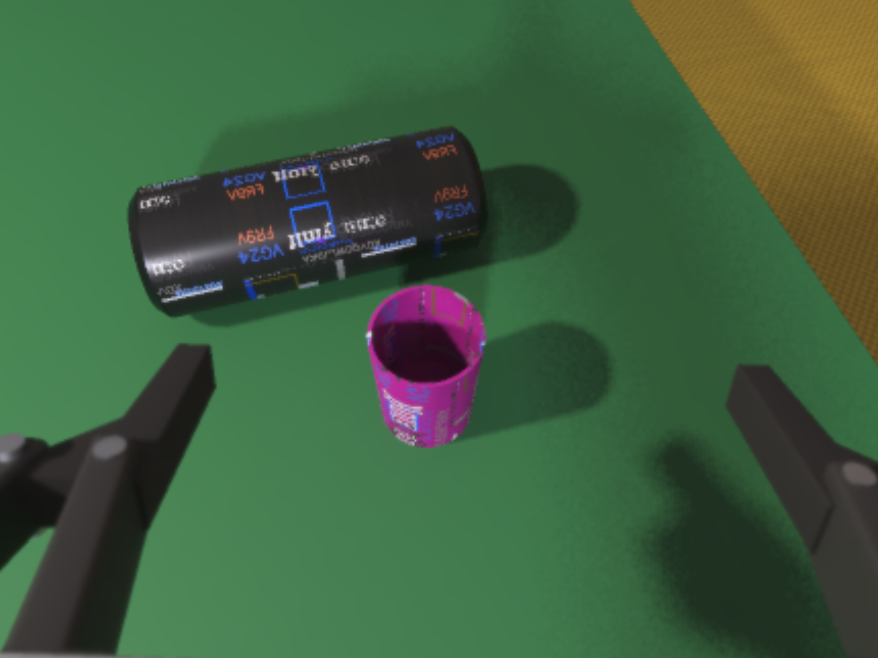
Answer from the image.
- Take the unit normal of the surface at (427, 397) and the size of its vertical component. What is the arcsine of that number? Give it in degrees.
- ~2 deg.
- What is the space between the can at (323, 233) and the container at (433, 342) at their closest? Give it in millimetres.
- ~35 millimetres.
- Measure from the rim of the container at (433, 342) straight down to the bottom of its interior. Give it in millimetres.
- ~46 millimetres.
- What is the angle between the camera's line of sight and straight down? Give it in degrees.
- ~32 deg.
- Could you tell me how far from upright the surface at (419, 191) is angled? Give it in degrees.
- ~53 deg.
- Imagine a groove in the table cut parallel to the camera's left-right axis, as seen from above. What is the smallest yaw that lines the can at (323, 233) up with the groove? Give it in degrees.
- ~17 deg.
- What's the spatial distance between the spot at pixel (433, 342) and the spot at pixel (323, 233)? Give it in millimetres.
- ~58 millimetres.
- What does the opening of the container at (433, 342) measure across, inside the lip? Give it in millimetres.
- ~35 millimetres.
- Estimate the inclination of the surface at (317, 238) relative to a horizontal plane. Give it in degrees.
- ~58 deg.
